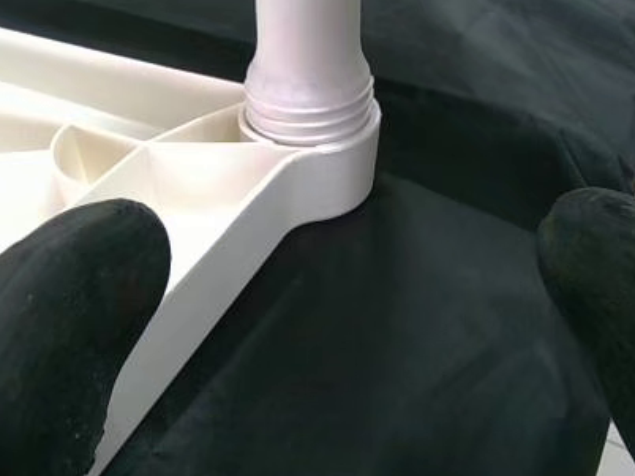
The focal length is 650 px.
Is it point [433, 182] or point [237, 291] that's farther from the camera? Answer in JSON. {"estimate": "point [433, 182]"}
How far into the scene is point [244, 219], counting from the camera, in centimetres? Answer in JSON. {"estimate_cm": 19.8}
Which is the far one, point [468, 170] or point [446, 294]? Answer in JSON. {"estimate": "point [468, 170]"}
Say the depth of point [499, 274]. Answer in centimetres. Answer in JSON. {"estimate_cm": 21.8}
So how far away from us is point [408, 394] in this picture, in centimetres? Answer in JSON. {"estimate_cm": 18.3}
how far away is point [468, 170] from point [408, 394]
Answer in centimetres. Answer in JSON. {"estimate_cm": 11.3}
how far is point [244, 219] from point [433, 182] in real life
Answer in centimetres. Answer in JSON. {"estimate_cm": 9.4}
